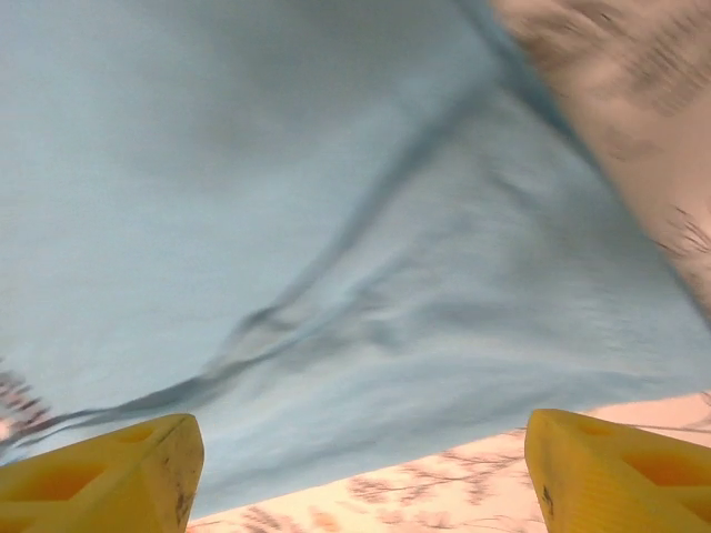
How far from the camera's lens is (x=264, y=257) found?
15.6cm

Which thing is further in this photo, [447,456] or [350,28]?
[447,456]

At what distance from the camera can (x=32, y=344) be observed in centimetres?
23.1

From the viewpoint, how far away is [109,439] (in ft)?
0.26

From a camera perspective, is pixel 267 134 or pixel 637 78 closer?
pixel 637 78

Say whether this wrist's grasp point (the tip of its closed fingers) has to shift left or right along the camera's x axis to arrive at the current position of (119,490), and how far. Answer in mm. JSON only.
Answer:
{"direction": "left", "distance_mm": 37}

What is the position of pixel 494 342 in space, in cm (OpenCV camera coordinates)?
(4.5, 2.5, 14.3)

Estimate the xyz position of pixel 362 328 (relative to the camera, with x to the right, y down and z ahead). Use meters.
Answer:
(0.001, 0.022, 0.157)

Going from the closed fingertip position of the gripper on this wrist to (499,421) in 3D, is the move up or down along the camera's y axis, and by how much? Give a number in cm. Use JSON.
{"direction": "down", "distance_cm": 2.1}

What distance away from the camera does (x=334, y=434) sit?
7.36 inches

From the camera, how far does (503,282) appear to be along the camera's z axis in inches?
5.21

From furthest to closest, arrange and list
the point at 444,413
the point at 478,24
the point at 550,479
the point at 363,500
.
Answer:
1. the point at 363,500
2. the point at 444,413
3. the point at 478,24
4. the point at 550,479

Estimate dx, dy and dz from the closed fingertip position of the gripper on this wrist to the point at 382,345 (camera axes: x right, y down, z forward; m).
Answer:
(0.007, -0.007, 0.064)

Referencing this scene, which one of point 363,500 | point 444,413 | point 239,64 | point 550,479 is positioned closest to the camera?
point 550,479

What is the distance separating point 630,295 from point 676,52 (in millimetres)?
62

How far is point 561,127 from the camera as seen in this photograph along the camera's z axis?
4.30 inches

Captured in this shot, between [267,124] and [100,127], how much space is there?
6.8cm

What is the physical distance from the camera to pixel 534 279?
0.13 meters

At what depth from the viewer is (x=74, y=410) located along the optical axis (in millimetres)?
247

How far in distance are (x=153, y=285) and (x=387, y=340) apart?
101 mm

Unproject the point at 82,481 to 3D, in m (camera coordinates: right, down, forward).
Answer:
(-0.046, 0.036, 0.071)

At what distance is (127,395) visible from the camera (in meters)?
0.22

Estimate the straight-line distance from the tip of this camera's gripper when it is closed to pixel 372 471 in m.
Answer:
0.11

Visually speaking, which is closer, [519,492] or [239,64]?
[239,64]

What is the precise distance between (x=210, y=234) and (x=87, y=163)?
0.06 m

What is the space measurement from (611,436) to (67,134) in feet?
0.63

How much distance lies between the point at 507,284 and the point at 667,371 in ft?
0.18
